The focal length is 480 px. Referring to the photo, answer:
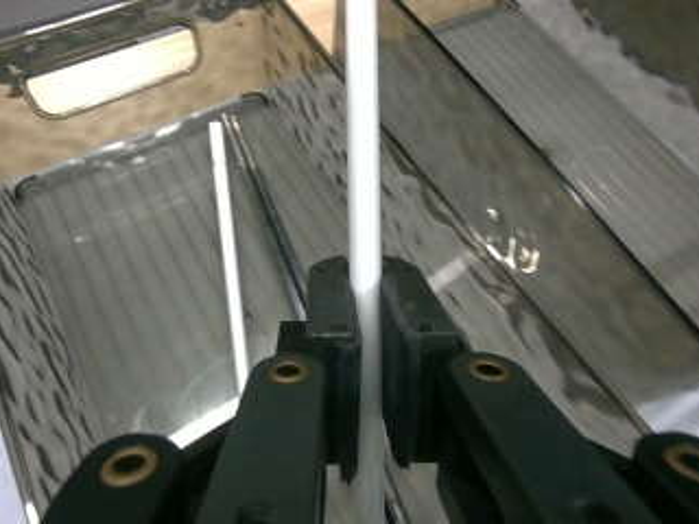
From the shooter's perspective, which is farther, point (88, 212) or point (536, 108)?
point (536, 108)

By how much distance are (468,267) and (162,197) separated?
16.0 cm

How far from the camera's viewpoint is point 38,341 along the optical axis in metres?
0.17

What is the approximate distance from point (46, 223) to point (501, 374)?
9.40 inches

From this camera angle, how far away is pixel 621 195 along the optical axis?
10.79 inches

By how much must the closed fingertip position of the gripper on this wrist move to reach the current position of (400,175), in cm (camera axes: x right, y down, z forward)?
(1.7, -4.1, 7.3)

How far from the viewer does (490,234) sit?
0.746 feet

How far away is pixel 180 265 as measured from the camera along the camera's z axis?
226 mm

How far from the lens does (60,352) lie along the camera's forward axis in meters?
0.19

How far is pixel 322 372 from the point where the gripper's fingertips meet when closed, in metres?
0.05

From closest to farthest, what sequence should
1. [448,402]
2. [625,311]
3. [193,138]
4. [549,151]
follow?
[448,402], [625,311], [193,138], [549,151]

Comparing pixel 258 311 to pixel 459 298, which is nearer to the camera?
pixel 459 298

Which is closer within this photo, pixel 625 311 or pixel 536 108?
pixel 625 311

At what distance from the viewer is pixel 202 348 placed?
0.21m

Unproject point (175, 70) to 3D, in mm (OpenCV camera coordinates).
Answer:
(-91, -100, 243)

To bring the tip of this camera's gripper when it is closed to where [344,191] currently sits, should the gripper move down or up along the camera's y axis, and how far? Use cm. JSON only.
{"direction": "up", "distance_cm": 4.4}

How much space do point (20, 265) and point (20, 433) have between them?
100 millimetres

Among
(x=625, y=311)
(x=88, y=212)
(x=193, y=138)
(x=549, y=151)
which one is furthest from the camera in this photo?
(x=549, y=151)

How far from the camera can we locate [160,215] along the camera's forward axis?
0.24 metres

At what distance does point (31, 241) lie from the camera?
0.22 m

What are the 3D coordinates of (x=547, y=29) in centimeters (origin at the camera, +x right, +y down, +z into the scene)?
(13.6, -16.1, 33.5)

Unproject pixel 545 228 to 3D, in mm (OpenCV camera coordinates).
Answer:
(77, -13, 193)

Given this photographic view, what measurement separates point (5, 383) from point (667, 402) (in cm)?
26.1

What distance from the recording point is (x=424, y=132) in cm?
24.3

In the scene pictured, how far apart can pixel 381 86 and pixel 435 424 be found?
0.22 meters

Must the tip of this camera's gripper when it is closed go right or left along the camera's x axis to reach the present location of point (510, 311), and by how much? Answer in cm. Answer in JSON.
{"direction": "right", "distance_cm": 5.2}

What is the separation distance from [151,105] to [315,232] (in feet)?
0.38
